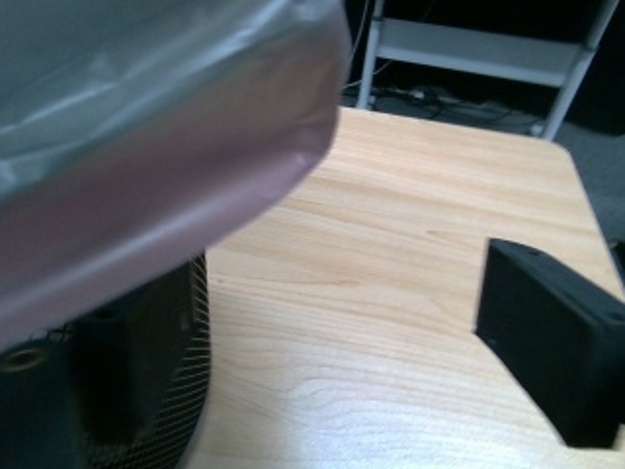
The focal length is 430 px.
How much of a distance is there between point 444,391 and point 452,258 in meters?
0.096

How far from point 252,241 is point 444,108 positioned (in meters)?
1.788

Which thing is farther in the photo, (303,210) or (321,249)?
(303,210)

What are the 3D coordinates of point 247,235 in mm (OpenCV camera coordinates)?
(-44, 1, 282)

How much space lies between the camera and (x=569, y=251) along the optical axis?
291 mm

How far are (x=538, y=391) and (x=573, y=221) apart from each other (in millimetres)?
283

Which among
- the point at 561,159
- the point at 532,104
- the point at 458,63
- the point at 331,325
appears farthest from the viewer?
the point at 532,104

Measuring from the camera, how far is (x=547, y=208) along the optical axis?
32.6 cm

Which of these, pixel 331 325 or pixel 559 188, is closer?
pixel 331 325

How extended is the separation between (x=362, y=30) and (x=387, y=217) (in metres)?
1.659

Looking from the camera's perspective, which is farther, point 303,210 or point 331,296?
point 303,210

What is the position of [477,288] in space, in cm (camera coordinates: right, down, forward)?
(10.0, 3.3, 26.0)

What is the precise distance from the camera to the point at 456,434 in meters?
0.193

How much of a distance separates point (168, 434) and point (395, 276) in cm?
15.7

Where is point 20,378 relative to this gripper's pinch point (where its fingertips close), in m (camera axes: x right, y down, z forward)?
(-0.046, 0.013, -0.056)

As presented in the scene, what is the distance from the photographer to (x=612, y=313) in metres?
0.067

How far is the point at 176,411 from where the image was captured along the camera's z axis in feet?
0.532

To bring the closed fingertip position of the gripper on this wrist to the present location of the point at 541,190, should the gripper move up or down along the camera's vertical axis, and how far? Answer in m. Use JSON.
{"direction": "up", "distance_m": 0.042}

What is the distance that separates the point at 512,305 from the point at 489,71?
1.718 meters

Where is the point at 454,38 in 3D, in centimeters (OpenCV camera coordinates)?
(51.5, -71.7, 155.6)

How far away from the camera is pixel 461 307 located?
248 millimetres

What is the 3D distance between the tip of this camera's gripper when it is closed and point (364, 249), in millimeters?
169

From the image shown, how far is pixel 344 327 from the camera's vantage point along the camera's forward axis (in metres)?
0.233

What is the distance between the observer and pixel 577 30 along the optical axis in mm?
1496

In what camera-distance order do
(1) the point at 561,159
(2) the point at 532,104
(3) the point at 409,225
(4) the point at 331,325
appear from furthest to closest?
(2) the point at 532,104 → (1) the point at 561,159 → (3) the point at 409,225 → (4) the point at 331,325

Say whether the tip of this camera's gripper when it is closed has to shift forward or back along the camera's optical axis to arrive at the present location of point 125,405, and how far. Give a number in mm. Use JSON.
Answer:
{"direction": "back", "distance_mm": 47}

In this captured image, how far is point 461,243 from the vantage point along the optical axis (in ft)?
0.949
